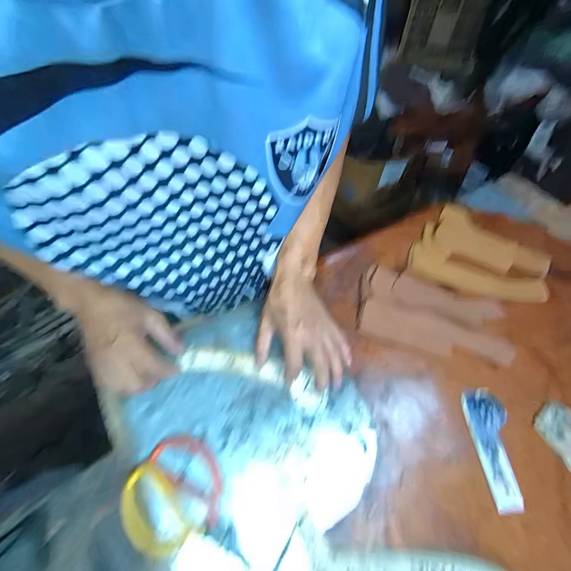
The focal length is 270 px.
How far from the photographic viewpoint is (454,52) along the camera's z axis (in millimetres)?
1321

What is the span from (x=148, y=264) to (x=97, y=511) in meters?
0.306

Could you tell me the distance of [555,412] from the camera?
1.153 ft

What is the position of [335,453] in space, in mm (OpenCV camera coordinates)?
(61, 205, 329)

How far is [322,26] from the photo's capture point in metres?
0.158

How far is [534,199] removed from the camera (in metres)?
0.536

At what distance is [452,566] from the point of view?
0.282 m

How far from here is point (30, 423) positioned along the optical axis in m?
1.090

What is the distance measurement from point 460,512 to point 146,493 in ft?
1.136

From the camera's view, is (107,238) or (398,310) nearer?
(107,238)

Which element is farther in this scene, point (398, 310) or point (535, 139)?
point (535, 139)

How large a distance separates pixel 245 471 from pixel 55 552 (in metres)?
0.217

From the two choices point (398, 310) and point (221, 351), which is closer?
point (221, 351)

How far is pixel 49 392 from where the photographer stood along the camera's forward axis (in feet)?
3.847

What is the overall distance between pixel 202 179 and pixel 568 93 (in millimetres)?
1573

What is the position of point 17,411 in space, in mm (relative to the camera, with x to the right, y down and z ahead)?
(-1071, 504, 1080)

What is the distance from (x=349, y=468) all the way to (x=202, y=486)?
0.171m

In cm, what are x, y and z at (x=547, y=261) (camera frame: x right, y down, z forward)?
(44.4, -4.0, 45.8)

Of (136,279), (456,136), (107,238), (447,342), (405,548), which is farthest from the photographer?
(456,136)

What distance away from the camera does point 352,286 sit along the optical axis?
439mm

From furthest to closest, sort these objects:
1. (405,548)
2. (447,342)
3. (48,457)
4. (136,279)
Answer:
(48,457), (447,342), (405,548), (136,279)

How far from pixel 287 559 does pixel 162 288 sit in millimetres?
312

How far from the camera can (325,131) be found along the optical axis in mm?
207
